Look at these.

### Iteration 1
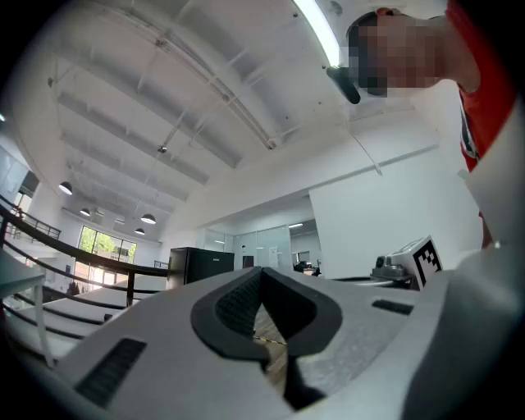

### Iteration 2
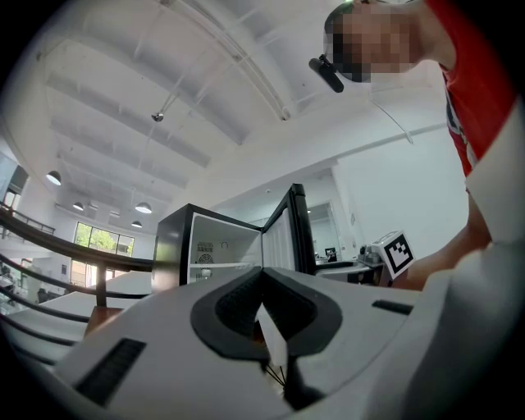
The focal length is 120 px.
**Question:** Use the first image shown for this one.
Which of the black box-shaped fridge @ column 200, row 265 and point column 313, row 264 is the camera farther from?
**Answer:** point column 313, row 264

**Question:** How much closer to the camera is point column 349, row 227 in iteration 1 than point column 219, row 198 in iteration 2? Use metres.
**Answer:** 1.27 m

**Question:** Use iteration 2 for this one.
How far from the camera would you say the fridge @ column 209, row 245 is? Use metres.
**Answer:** roughly 0.59 m

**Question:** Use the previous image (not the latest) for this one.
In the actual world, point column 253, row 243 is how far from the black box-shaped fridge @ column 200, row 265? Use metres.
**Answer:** roughly 4.06 m

